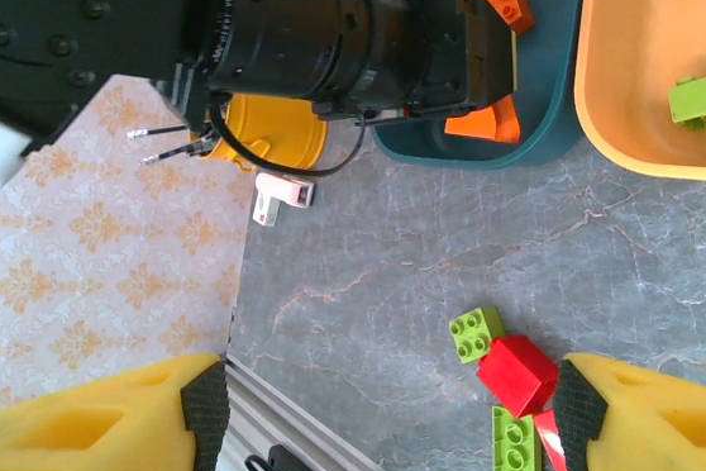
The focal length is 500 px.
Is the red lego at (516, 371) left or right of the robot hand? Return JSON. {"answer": "right"}
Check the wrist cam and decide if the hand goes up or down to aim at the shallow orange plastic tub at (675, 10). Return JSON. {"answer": "up"}
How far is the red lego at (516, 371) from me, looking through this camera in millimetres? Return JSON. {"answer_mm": 308}
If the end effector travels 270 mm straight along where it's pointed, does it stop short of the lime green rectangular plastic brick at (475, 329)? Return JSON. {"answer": false}
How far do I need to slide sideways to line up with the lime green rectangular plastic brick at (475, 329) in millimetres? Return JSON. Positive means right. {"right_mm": 61}
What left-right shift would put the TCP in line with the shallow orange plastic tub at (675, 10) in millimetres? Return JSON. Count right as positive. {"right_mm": 170}
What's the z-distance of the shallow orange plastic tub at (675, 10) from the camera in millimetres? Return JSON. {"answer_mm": 291}
